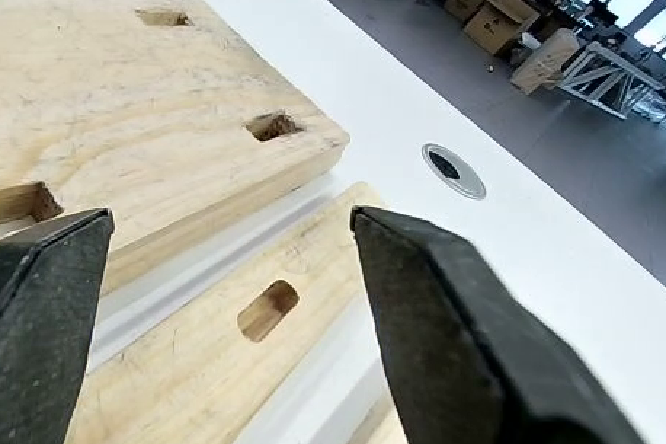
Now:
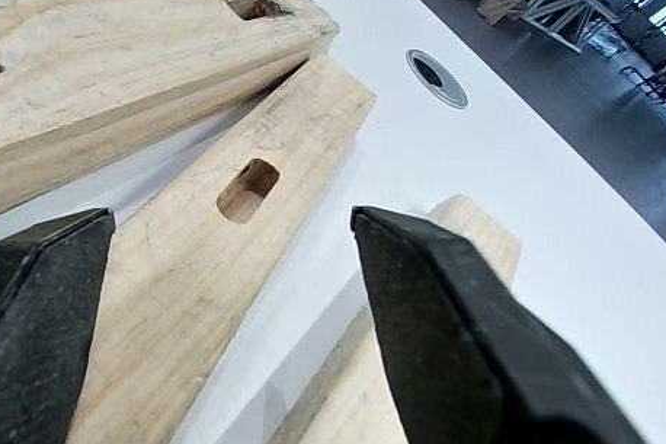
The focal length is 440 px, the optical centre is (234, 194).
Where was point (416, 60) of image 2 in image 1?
[432, 154]
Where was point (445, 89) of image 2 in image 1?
[462, 181]
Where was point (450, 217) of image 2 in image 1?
hidden
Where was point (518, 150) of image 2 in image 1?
[541, 239]
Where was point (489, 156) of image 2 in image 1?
[509, 247]
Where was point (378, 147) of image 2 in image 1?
hidden
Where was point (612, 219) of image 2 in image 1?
[650, 308]
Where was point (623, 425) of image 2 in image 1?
on the gripper
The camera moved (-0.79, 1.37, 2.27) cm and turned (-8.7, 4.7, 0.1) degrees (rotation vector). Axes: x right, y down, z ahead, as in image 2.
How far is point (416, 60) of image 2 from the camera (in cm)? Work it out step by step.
Match in image 1: (432, 154)
Lens distortion: small
Without the rotation = (432, 154) rotated by (8.7, -4.7, -0.1) degrees = (394, 87)
Parallax in y = 87 - 60 = 27 px
Pixels from centre = 87 - 194 = -107 px
Depth = (focal length * move down - pixels from centre * move ahead) / parallax = (440 * 1.37 - (-107) * 2.27) / 27 = (602.8 - (-242.89)) / 27 = 845.69 / 27 = 31.3 cm
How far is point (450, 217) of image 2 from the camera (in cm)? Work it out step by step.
Match in image 1: hidden, so can't triangulate
Depth by eye ≈ 18.4 cm
